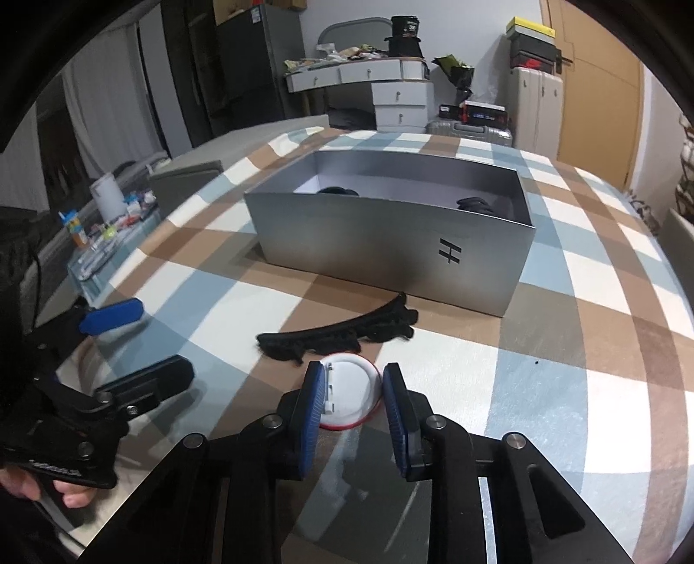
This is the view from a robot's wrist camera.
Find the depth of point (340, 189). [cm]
19.3cm.

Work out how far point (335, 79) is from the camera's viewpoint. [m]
1.276m.

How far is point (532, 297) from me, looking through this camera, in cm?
15.4cm.

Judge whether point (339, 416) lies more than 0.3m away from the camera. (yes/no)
No.

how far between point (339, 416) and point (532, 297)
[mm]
146mm.

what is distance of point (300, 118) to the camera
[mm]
588mm.

